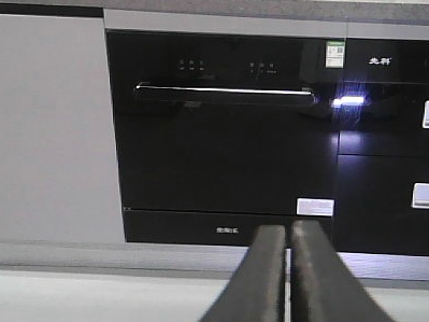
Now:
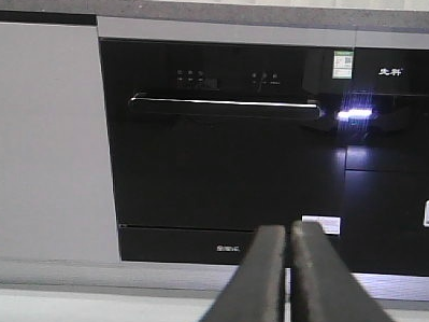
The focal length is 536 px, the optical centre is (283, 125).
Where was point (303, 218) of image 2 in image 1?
[299, 201]
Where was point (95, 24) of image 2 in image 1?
[101, 16]
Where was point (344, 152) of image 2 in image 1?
[337, 137]
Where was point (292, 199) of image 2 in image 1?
[288, 183]
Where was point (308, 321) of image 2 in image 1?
on the gripper
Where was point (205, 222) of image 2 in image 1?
[206, 205]
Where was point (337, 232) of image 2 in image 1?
[330, 213]
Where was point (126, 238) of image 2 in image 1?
[130, 220]
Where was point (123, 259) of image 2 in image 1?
[127, 240]
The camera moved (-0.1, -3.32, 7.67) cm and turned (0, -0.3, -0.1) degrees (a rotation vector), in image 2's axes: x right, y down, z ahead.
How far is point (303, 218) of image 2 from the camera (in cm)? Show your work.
Match in image 1: (299, 201)
Lens distortion: small
Without the rotation = (299, 201) rotated by (0, 0.3, 0.1) degrees = (302, 201)
Disparity in y = 201 - 218 = -17 px
Pixels from centre = 201 - 125 = 76 px
Depth = (focal length · move down - pixels from centre · move ahead) / disparity = (536 · (-3.32) - 76 · 7.67) / (-17) = (-1779.52 - 582.92) / (-17) = -2362.44 / (-17) = 139.0 cm
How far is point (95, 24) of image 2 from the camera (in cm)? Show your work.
Match in image 1: (101, 16)
Lens distortion: small
Without the rotation = (101, 16) rotated by (0, 0.3, 0.1) degrees = (104, 16)
Disparity in x = 104 - 95 = 9 px, too small to triangulate
Estimated depth ≈ 120.4 cm
